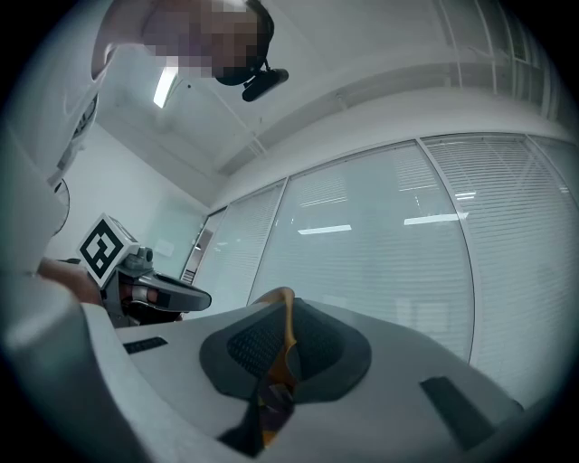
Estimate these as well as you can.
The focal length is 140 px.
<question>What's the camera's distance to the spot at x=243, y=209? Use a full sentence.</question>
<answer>The z-distance from the camera to the spot at x=243, y=209 is 1.46 m.</answer>
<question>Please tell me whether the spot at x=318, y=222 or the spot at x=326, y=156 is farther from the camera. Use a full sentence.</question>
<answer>Between the spot at x=318, y=222 and the spot at x=326, y=156, the greater distance from the camera belongs to the spot at x=326, y=156.</answer>
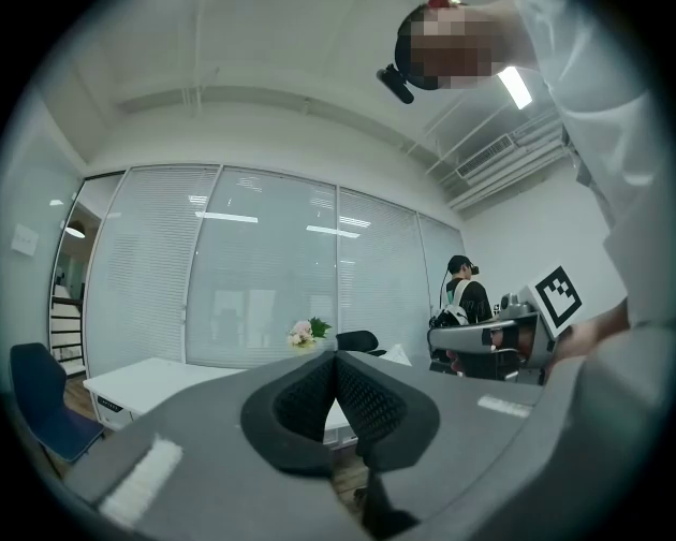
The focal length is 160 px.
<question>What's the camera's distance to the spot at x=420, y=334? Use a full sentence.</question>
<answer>The z-distance from the camera to the spot at x=420, y=334 is 1.45 m.</answer>
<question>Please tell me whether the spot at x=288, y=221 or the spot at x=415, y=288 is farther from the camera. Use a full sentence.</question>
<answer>Between the spot at x=288, y=221 and the spot at x=415, y=288, the greater distance from the camera belongs to the spot at x=415, y=288.</answer>
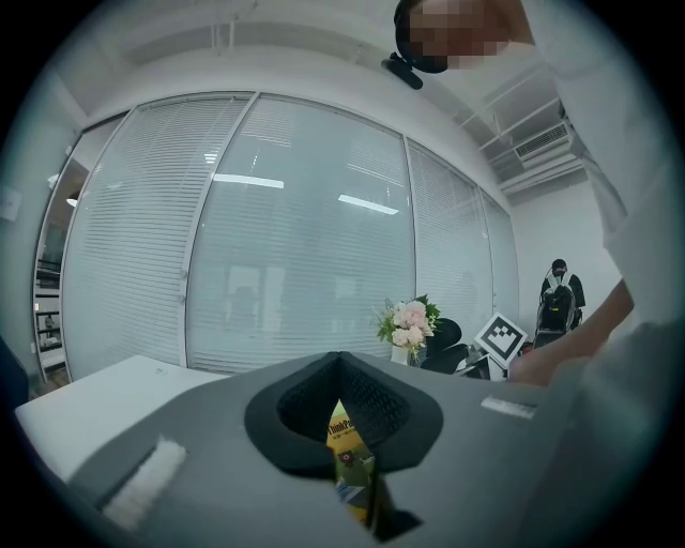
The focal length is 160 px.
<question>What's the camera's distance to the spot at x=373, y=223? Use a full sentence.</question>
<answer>The z-distance from the camera to the spot at x=373, y=223 is 0.79 m.</answer>
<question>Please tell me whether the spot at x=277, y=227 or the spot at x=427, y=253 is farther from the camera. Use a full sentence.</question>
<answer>Between the spot at x=277, y=227 and the spot at x=427, y=253, the greater distance from the camera belongs to the spot at x=427, y=253.</answer>
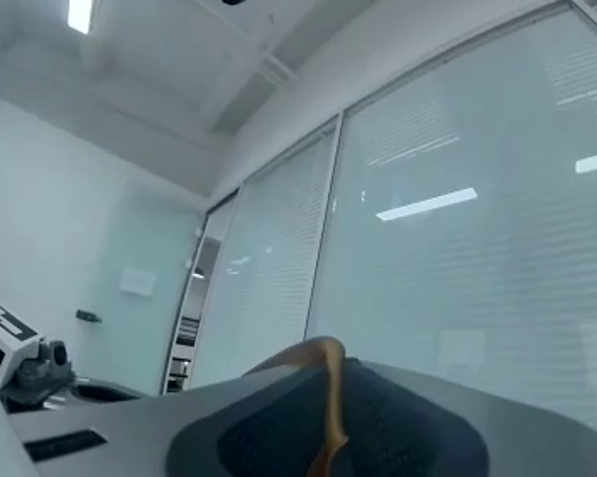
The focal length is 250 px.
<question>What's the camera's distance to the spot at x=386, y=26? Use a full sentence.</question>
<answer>The z-distance from the camera to the spot at x=386, y=26 is 1.14 m.</answer>
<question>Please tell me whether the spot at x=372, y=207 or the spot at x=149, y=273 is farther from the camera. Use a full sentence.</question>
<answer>Between the spot at x=372, y=207 and the spot at x=149, y=273, the greater distance from the camera belongs to the spot at x=149, y=273.</answer>
